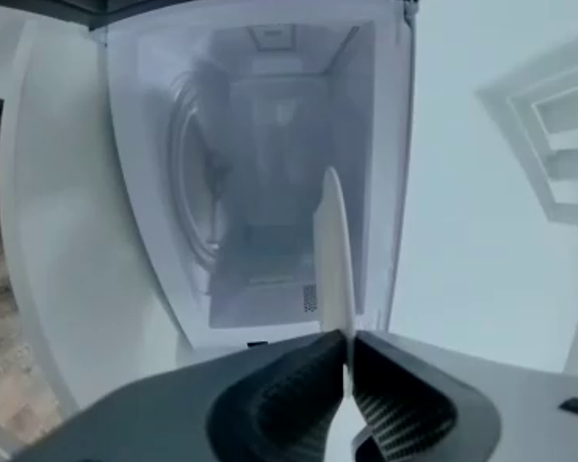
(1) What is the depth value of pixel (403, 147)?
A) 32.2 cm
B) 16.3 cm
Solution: B
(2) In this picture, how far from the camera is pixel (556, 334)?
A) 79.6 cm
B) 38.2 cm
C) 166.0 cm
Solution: A
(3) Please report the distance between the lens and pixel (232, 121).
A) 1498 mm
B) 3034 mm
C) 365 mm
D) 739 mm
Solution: C
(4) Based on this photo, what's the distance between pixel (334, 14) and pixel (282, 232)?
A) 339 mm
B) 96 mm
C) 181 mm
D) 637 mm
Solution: A
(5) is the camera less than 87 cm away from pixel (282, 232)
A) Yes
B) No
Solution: A
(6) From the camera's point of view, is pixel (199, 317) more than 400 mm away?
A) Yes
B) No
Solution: B
